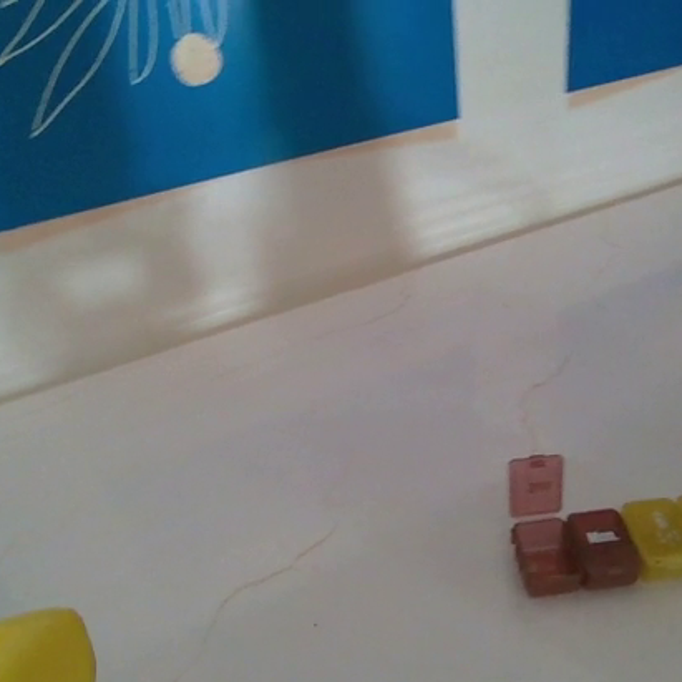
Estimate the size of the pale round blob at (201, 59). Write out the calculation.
Real size ≈ 3.8 cm
Opposite edges: (171, 59), (223, 59)
Size in the image = 223 - 171 = 52 px
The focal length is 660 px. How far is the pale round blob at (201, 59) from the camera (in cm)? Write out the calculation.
Depth = focal length * real size / size in the image = 660 * 3.8 / 52 = 48.2 cm
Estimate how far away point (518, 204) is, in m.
0.696
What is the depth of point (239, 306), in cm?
60.5
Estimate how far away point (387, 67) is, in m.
0.563
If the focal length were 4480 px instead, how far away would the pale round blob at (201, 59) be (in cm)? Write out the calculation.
Depth = focal length * real size / size in the image = 4480 * 3.8 / 52 = 327.4 cm
